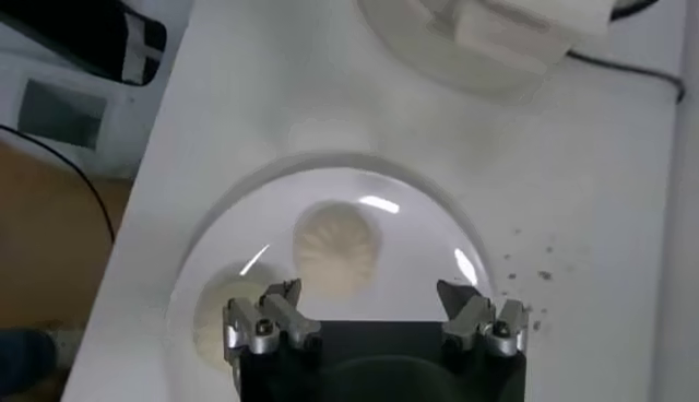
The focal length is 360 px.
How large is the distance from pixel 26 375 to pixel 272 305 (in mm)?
1067

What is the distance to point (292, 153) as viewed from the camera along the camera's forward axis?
0.375 meters

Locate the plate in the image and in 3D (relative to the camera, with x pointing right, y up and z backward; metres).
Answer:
(438, 236), at (0.088, -0.035, -0.369)

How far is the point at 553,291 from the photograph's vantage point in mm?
408

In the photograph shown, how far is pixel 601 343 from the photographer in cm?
41.1

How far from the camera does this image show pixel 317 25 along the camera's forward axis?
395mm

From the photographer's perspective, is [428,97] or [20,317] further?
[20,317]

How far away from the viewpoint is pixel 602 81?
44.9cm

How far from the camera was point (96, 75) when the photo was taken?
805 millimetres

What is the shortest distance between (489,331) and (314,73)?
0.322m

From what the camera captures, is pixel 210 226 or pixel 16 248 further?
pixel 16 248

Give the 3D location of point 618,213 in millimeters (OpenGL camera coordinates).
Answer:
(323, -13, -432)

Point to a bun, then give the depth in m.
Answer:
(338, 246), 0.364 m

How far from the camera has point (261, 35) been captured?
0.384 m

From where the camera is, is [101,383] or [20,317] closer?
[101,383]

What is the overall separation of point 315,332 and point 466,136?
327mm

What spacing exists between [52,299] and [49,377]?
0.659 feet

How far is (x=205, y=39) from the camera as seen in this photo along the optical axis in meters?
0.373

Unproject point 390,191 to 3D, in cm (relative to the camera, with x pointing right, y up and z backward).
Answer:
(3.7, 1.1, -36.2)
